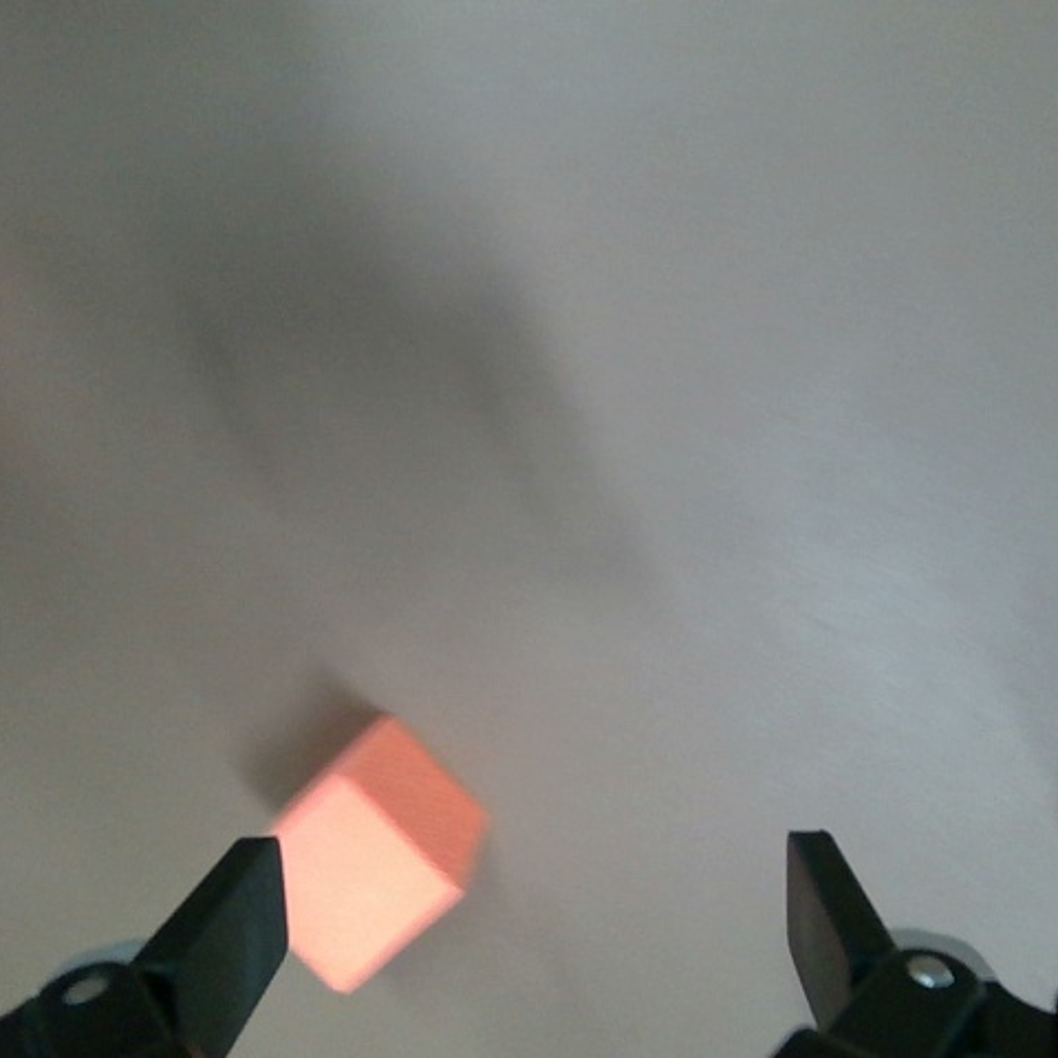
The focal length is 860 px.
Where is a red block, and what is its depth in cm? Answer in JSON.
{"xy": [380, 836], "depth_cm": 29.3}
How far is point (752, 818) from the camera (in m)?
0.35
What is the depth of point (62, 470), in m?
0.34
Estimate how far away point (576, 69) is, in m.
0.31
